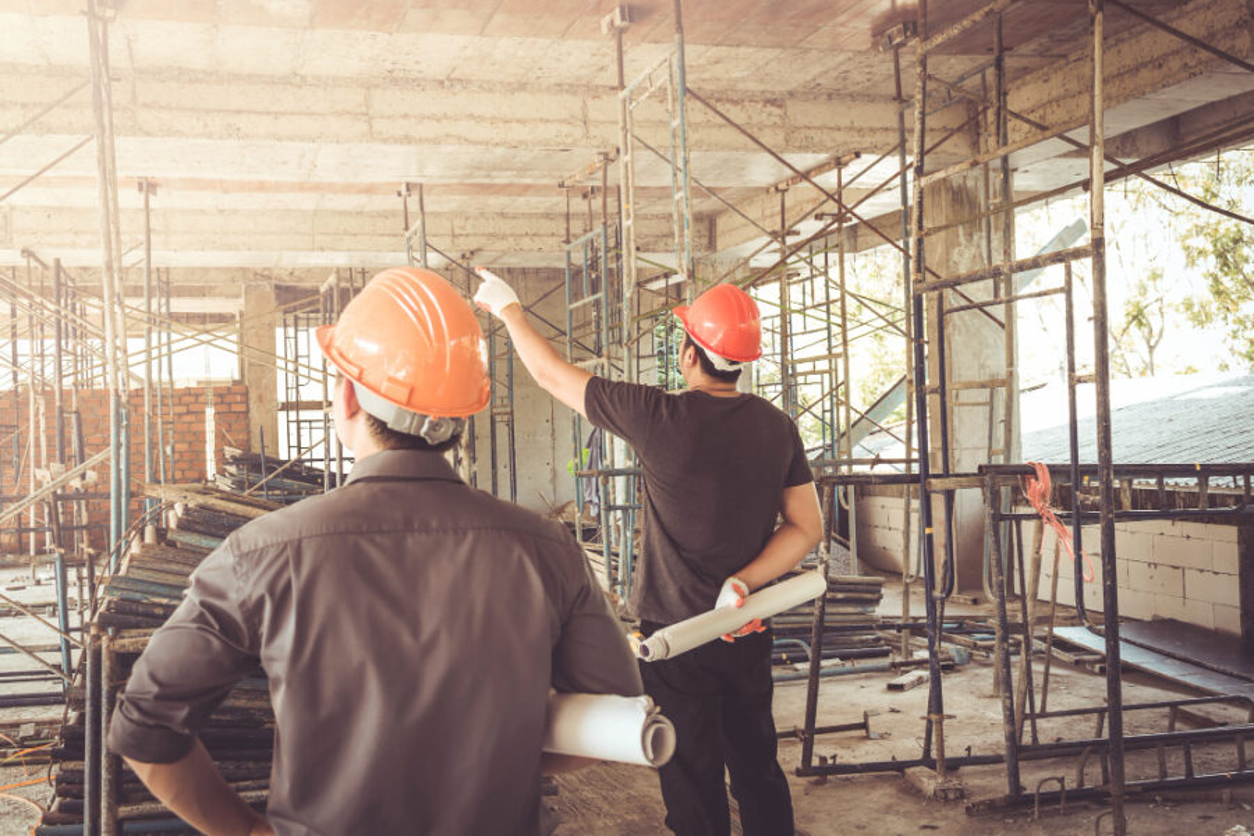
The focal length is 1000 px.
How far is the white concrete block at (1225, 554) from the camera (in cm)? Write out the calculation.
Edges: (1236, 537), (1236, 575)
Physical size: about 28.9 cm
Size in the image = 575 - 537 = 38 px
Distance = focal length * physical size / size in the image = 1000 * 28.9 / 38 = 760.5 cm
